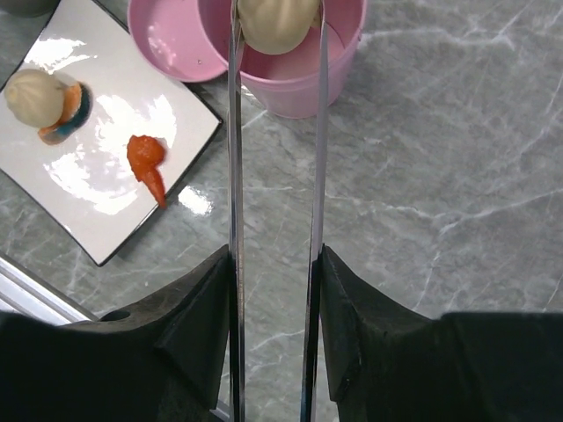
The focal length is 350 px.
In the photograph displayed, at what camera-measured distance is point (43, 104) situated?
0.345 meters

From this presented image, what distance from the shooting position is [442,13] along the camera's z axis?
0.344 metres

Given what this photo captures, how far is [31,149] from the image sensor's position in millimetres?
386

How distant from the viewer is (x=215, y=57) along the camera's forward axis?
0.358 meters

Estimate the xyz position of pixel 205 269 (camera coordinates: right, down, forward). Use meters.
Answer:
(-0.027, 0.020, 0.113)

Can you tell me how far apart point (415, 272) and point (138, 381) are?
36.4 cm

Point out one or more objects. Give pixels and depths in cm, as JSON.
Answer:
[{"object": "open pink box", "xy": [303, 92], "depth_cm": 24.8}, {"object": "plate", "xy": [98, 194], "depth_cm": 38.5}]

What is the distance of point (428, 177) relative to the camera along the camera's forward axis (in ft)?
1.199

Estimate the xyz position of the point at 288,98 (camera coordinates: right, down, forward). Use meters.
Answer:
(0.001, -0.084, 0.261)

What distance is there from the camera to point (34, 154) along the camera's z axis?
386 mm

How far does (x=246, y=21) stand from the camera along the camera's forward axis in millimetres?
163

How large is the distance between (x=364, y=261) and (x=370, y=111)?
0.162m

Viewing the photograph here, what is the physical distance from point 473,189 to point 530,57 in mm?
141

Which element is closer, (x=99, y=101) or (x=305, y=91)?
(x=305, y=91)

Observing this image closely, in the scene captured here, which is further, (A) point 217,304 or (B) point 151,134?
(B) point 151,134

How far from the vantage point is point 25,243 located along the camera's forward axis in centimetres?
41.6

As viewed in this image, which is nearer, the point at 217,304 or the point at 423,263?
the point at 217,304

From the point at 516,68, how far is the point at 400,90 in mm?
116
